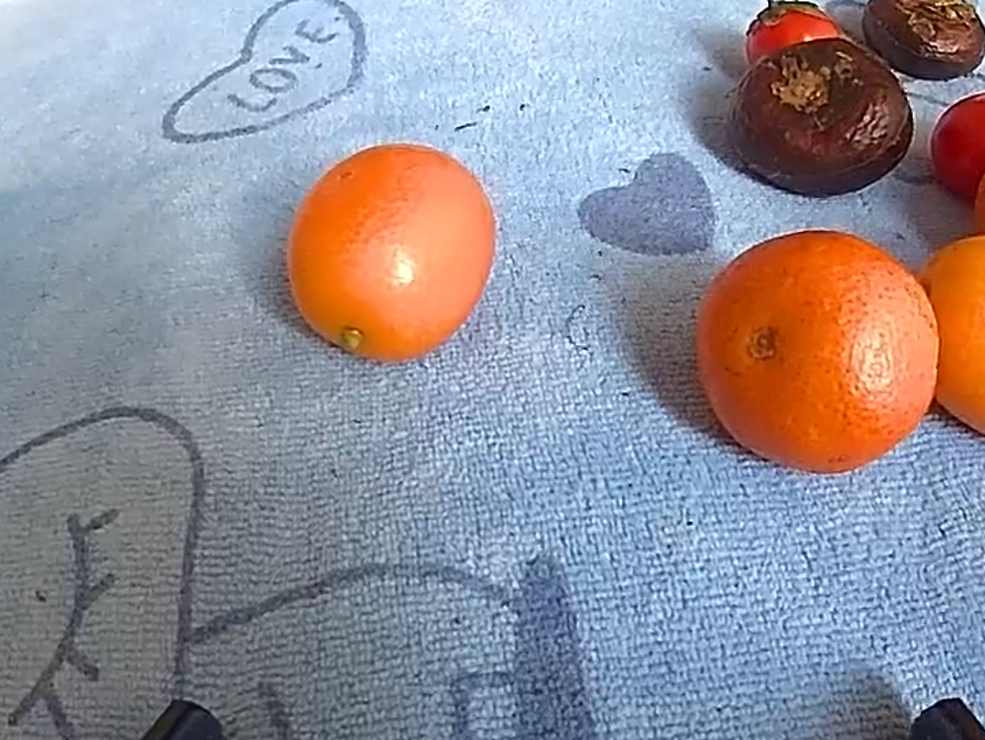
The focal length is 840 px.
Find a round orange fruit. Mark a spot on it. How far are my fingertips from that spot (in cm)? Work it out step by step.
Where the fingertips would meet: at (558, 693), depth ≈ 13.1 cm
Round orange fruit: at (815, 335), depth ≈ 11.6 cm
Ahead = object depth − fingertip depth = 11.6 − 13.1 = -1.5 cm
Right of the fingertips ≈ 3.7 cm
Down from the fingertips ≈ -5.5 cm
Total distance = √(ahead² + right² + down²) = √((-1.5)² + 3.7² + (-5.5)²) = 6.8 cm
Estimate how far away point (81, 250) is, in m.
0.173
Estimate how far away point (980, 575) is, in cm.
12.6
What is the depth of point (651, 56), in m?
0.217
